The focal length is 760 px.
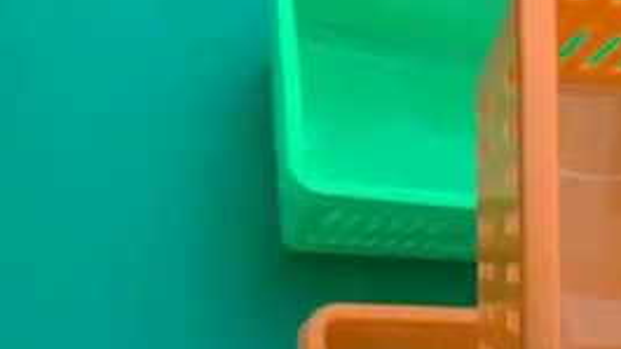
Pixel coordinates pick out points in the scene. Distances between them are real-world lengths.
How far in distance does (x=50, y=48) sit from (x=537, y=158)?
0.24 metres

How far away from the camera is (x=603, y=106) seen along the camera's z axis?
14.6cm

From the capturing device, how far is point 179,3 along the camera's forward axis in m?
0.32

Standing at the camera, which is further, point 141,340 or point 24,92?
point 24,92

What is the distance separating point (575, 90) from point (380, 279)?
144 millimetres

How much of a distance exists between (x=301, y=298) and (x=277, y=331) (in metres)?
0.01

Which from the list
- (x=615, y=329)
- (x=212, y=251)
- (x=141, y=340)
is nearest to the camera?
(x=615, y=329)

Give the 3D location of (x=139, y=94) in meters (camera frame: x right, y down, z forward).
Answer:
(-0.058, -0.027, 0.289)

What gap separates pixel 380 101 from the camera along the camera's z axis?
12.33 inches

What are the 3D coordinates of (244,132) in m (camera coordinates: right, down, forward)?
(-0.023, -0.015, 0.293)

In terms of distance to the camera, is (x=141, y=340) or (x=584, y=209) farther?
(x=141, y=340)

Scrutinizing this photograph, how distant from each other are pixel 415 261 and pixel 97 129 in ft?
0.39

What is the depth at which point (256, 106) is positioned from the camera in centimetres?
30.2

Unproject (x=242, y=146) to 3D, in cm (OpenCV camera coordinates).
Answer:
(-2.3, -0.9, 29.0)

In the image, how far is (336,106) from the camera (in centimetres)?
30.5

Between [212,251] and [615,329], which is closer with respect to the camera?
[615,329]

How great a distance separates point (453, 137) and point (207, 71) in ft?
0.33

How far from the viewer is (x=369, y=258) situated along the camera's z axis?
279 millimetres

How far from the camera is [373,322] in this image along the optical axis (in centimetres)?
20.4

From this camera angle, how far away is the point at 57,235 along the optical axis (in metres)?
0.25

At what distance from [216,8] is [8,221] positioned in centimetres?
11.9

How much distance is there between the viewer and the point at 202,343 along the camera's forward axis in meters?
0.25

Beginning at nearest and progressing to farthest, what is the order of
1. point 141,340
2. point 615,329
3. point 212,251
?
point 615,329
point 141,340
point 212,251
